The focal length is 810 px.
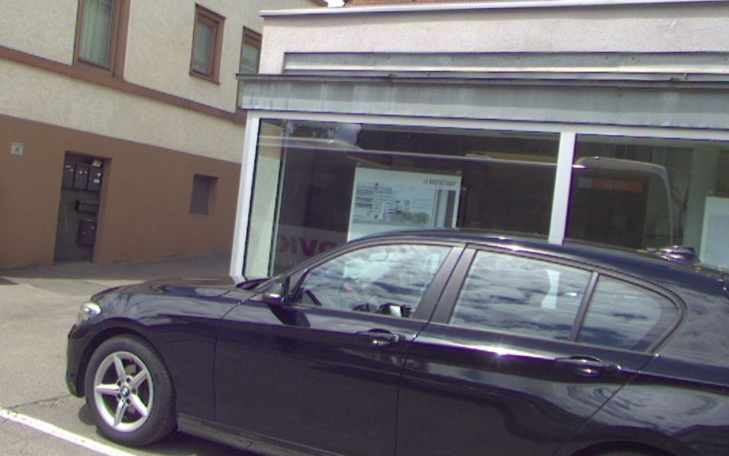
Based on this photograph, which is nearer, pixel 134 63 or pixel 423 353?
pixel 423 353

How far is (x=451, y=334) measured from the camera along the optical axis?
3.77m

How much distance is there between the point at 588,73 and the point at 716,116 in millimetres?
1232

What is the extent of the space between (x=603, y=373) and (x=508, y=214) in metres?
8.93

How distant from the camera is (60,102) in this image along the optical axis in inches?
431

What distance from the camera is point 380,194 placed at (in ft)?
22.2

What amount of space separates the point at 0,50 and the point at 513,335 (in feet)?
26.5

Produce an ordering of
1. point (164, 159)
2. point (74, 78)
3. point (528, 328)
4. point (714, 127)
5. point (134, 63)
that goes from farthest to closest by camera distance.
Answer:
1. point (164, 159)
2. point (134, 63)
3. point (74, 78)
4. point (714, 127)
5. point (528, 328)

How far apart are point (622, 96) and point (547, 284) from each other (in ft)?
5.09

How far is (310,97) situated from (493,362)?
11.0 ft

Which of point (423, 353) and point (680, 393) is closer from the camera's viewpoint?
point (680, 393)

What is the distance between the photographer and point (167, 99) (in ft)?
42.6

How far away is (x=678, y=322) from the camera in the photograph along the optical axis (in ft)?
11.9

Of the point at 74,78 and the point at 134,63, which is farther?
the point at 134,63

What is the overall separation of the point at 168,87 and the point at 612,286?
417 inches

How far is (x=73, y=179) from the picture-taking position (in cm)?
1144

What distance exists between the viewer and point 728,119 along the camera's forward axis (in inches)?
215

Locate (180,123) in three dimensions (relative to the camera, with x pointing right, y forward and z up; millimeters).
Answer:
(-3128, 13478, 1708)

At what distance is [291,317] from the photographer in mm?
4172

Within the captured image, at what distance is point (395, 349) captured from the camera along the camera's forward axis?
12.5ft

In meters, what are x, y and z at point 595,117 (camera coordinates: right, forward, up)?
(1.51, 5.71, 0.71)

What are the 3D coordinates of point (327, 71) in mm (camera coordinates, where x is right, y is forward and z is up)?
(-348, 7343, 1353)

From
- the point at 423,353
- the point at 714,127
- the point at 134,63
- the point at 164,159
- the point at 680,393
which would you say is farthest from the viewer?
the point at 164,159
